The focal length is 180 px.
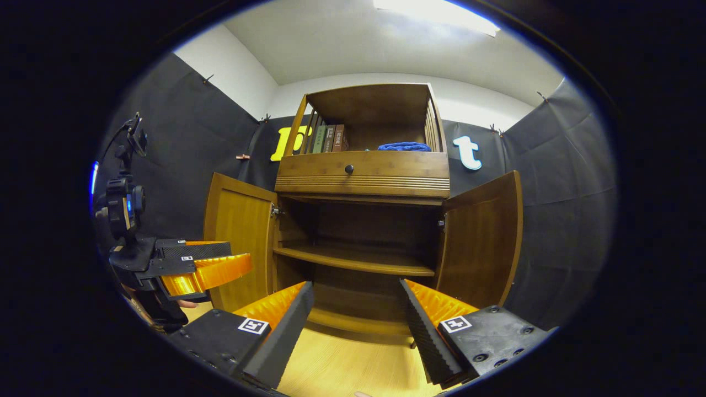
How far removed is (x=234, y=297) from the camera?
339mm

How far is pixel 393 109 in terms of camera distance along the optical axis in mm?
752

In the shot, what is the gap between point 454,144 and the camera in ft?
3.139

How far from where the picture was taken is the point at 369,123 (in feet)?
2.945

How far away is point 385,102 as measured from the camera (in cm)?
71.3

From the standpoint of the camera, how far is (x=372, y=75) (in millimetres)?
1587

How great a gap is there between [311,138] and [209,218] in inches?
26.03

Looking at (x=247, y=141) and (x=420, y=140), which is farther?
(x=247, y=141)

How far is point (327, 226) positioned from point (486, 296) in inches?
30.18

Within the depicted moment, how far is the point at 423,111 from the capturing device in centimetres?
72.0

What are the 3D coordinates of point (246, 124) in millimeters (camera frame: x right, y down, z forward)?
(-804, -669, 1026)

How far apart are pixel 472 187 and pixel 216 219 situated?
120.0 centimetres

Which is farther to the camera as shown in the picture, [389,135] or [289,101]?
[289,101]

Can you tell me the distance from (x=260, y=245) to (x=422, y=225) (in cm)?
67.8

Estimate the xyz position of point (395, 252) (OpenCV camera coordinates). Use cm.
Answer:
(18.8, 25.8, 76.0)

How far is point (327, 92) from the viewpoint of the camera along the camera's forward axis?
0.682 metres

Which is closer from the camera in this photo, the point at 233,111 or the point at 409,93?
the point at 409,93
